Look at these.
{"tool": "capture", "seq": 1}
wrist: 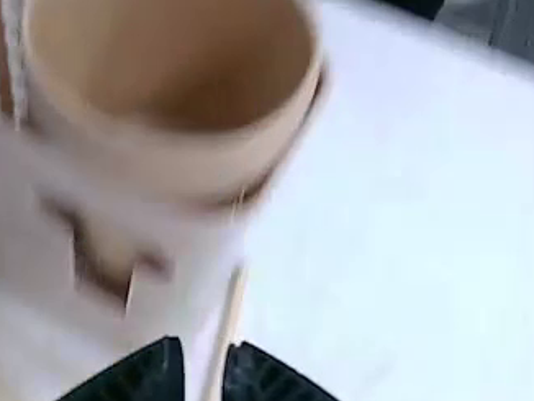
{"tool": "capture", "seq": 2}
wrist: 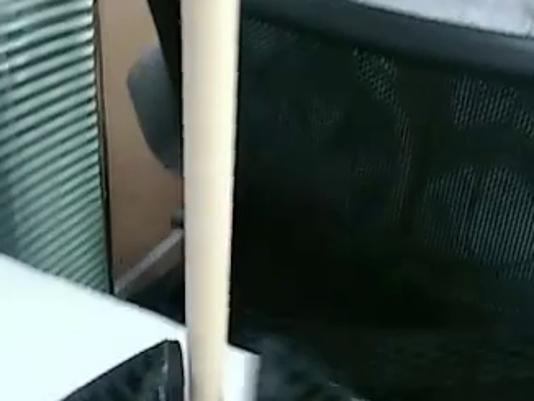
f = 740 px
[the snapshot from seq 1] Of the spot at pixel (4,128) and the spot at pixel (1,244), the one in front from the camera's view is the spot at pixel (4,128).
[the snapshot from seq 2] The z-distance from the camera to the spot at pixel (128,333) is 0.401 m.
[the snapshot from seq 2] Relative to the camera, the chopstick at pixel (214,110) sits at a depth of 0.110 m.
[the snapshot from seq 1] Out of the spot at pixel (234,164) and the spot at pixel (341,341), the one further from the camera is the spot at pixel (341,341).
